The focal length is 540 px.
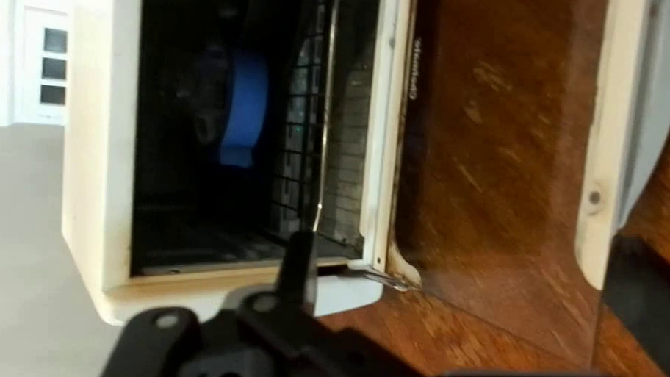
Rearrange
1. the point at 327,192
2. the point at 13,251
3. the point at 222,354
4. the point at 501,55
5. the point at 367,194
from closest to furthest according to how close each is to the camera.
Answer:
the point at 222,354 → the point at 501,55 → the point at 367,194 → the point at 327,192 → the point at 13,251

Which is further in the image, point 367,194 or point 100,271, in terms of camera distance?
point 367,194

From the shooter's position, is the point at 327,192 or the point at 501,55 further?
the point at 327,192

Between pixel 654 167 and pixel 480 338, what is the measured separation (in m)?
0.15

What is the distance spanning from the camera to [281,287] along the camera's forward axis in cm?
12.5

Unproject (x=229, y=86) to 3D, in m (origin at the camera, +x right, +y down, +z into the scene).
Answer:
(-0.075, -0.073, 0.390)

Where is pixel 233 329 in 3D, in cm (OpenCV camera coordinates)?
(-2.1, 3.0, 11.4)

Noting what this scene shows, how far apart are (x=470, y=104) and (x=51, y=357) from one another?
1.73 metres

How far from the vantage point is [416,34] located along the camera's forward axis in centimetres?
38.4

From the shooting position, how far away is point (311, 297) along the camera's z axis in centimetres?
14.0

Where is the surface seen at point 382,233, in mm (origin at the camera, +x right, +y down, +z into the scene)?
(33, 31, 367)

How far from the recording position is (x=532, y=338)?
0.962ft

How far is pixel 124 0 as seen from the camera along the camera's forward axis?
277 millimetres

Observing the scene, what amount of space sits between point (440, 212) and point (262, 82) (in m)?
0.16

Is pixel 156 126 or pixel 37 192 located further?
pixel 37 192

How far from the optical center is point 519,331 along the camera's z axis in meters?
0.30

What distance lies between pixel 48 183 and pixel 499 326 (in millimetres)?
2118

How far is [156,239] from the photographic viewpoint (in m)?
0.38

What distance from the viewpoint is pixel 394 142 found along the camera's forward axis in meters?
0.36

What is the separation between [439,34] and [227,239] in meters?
0.21

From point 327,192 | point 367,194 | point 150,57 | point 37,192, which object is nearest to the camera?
point 367,194

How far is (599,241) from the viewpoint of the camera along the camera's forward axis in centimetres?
22.4

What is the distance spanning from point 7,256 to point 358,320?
1.77 meters
